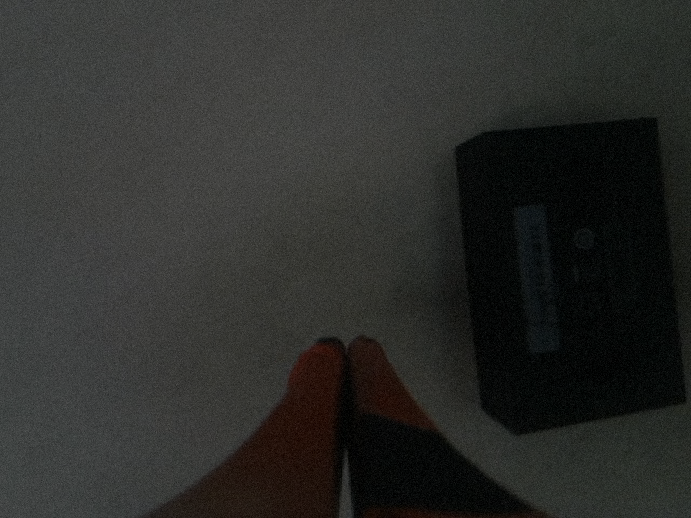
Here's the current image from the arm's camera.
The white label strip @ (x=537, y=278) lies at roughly 141 mm from the camera.
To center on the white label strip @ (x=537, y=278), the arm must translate right.
